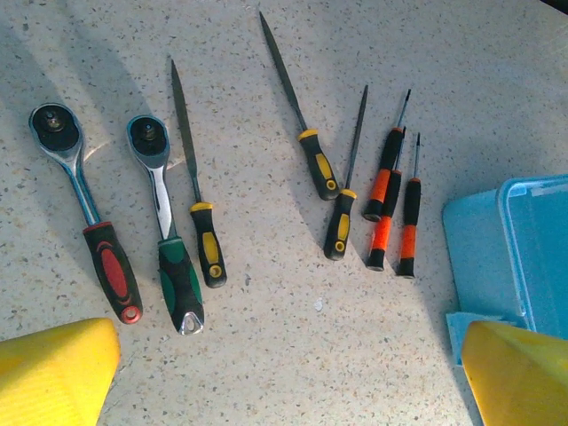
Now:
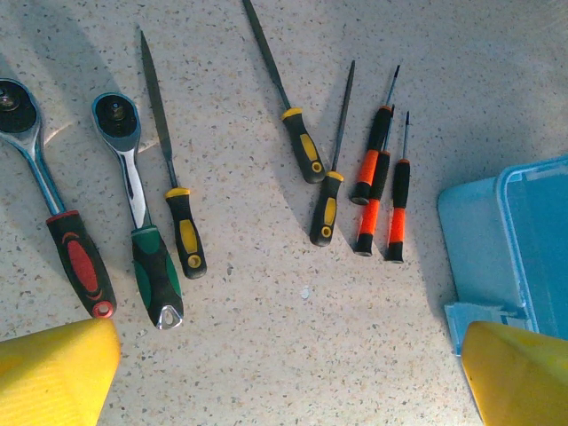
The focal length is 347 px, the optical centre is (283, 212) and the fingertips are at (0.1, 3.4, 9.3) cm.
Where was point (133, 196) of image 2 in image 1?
[160, 209]
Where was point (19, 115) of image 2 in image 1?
[63, 135]
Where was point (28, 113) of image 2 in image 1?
[72, 133]
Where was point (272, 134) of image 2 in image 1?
[290, 153]
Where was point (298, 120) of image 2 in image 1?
[314, 140]
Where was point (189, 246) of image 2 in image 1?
[211, 257]
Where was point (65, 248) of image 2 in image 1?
[99, 256]
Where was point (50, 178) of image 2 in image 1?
[87, 192]
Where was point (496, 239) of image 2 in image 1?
[498, 249]
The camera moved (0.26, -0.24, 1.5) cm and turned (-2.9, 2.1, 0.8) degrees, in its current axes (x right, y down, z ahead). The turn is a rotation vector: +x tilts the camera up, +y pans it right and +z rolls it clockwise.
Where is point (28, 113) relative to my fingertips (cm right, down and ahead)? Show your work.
Match in image 1: (72, 133)
Lens distortion: small
With the camera's turn undone = (72, 133) rotated by (2.9, -2.1, -0.8) degrees = (50, 115)
Parallax in x = 50 - 28 = 22 px
Pixels from centre = 50 - 283 = -233 px
Depth = (focal length * move right - pixels from centre * move ahead) / parallax = (347 * 0.26 - (-233) * 1.5) / 22 = (90.22 - (-349.5)) / 22 = 439.72 / 22 = 20.0 cm
Right of the camera ~ -14.9 cm
Down from the camera ~ -5.8 cm
From the fingertips = (right, down, depth) - fingertips = (-14.9, -5.8, 20.0) - (0.1, 3.4, 9.3) = (-15.0, -9.2, 10.7) cm
Between the fingers? no
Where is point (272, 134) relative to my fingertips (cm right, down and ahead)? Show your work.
Match in image 1: (290, 153)
Lens distortion: small
With the camera's turn undone = (290, 153) rotated by (2.9, -2.1, -0.8) degrees = (276, 135)
Parallax in x = 276 - 272 = 4 px, too small to triangulate
Depth ~ 27.4 cm
Right of the camera = (x - centre x) * depth / focal length = (272 - 283) * 27.4 / 347 = -0.9 cm
Down from the camera = (y - centre y) * depth / focal length = (134 - 212) * 27.4 / 347 = -6.2 cm
From the fingertips = (right, down, depth) - fingertips = (-0.9, -6.2, 27.4) - (0.1, 3.4, 9.3) = (-1.0, -9.6, 18.1) cm
Between the fingers? no
